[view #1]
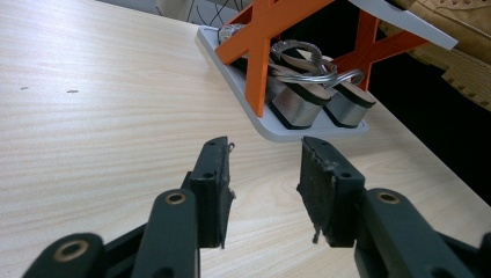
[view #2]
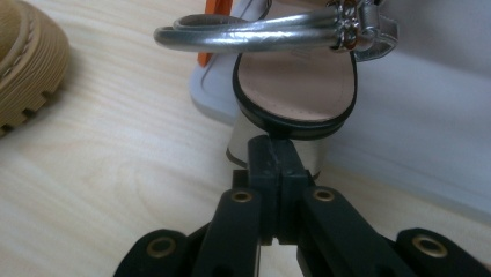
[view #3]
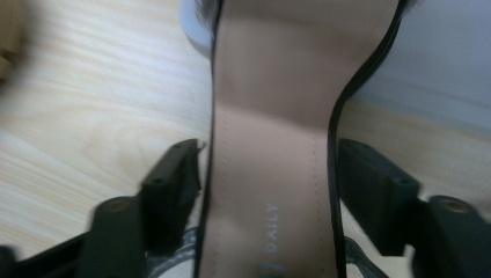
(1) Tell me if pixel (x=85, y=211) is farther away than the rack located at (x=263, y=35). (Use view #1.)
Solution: No
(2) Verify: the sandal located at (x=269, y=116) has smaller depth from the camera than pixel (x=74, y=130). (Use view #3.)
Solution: Yes
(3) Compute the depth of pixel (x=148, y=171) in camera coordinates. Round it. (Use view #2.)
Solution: 0.16 meters
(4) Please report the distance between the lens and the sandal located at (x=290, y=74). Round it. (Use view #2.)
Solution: 0.10 meters
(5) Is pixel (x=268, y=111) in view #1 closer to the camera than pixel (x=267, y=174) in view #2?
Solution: No
